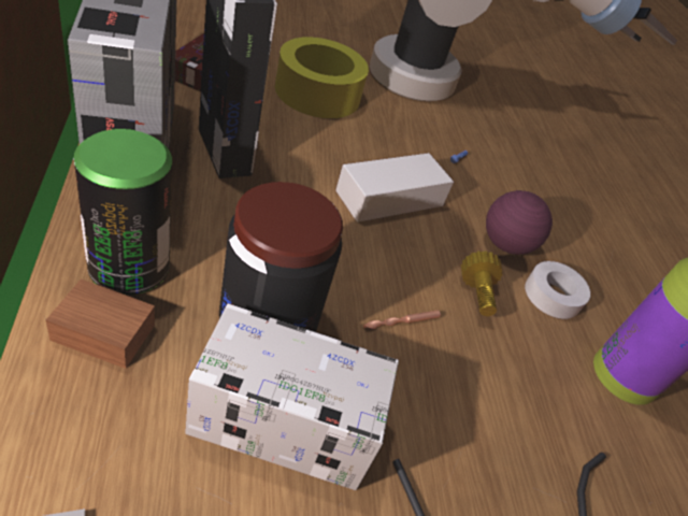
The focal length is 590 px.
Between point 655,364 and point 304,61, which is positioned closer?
point 655,364

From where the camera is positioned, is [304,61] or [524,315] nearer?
[524,315]

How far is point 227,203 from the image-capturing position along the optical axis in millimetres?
590

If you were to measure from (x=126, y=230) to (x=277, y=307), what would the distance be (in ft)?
0.408

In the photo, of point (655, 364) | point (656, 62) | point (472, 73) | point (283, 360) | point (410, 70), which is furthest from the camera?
point (656, 62)

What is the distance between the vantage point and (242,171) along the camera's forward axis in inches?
24.31

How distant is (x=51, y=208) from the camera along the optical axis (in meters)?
1.667

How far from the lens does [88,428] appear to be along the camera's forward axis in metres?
0.405

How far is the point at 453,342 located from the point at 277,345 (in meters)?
0.194

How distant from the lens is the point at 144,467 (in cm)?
39.6

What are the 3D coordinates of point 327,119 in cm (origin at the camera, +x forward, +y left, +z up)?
(73.4, 2.1, 17.1)

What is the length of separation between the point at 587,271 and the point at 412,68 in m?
0.359

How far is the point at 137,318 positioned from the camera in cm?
44.4

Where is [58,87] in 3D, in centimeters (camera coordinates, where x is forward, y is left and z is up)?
(181.1, 87.1, 52.0)

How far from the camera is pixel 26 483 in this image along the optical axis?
1.223 feet

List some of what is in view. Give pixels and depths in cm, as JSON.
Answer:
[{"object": "ball", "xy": [518, 223], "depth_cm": 58.7}, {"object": "box", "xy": [290, 397], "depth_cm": 37.4}]

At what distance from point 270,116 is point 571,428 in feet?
1.543

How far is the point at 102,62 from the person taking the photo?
42.8 cm
